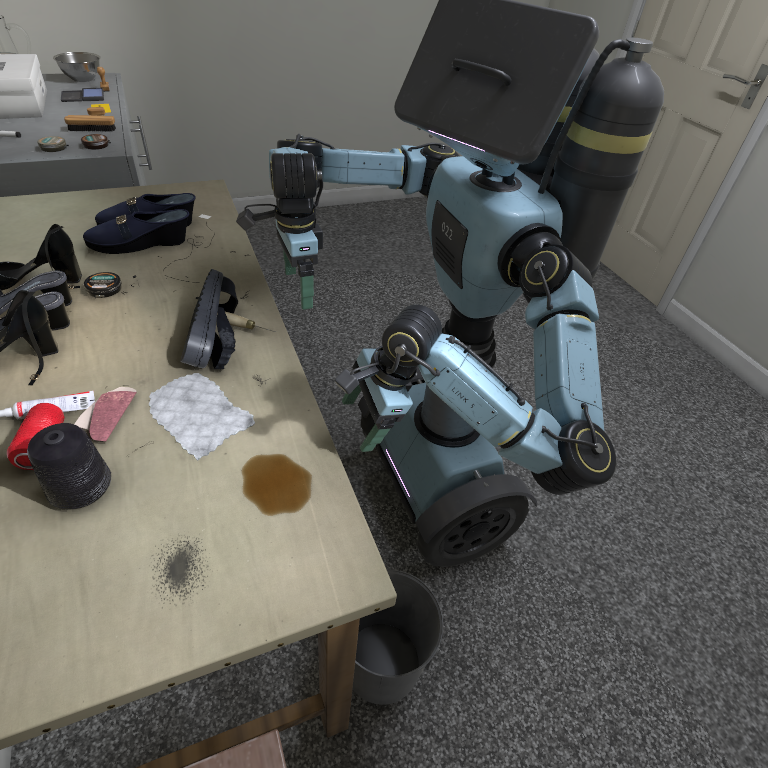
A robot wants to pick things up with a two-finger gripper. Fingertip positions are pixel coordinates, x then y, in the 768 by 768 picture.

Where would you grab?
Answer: [[28, 469], [95, 439]]

